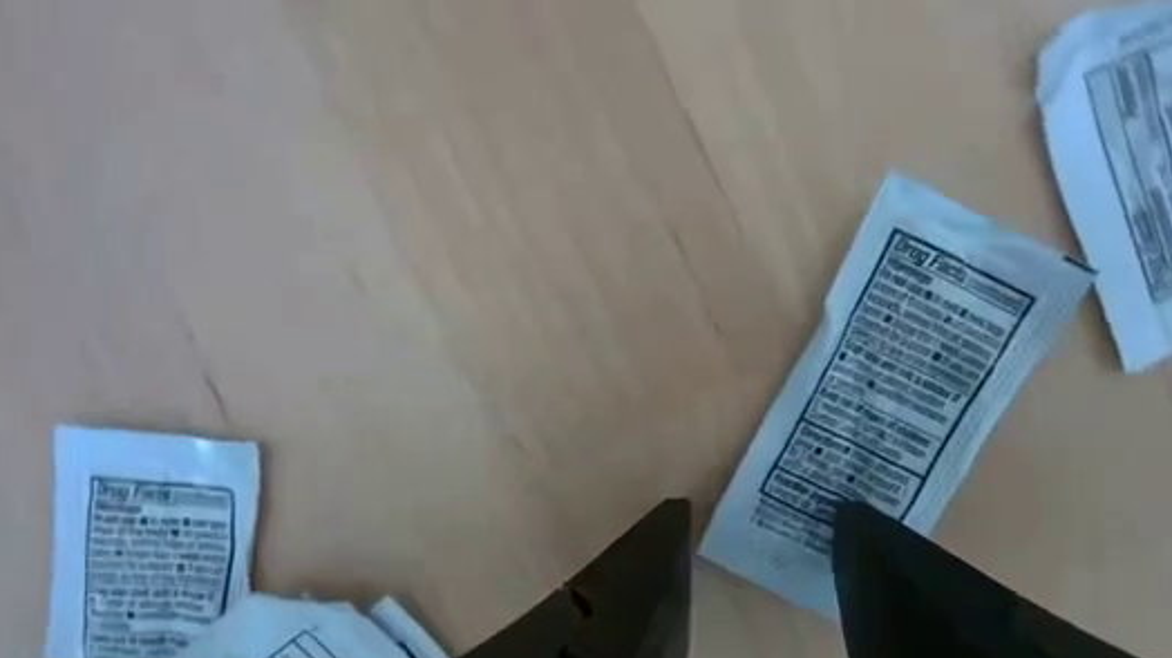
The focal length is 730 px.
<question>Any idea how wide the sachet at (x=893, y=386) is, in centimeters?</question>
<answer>2.9 centimeters</answer>
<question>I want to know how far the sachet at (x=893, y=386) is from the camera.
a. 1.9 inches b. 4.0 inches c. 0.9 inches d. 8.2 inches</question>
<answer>b. 4.0 inches</answer>
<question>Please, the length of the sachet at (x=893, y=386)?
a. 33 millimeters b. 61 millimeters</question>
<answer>b. 61 millimeters</answer>
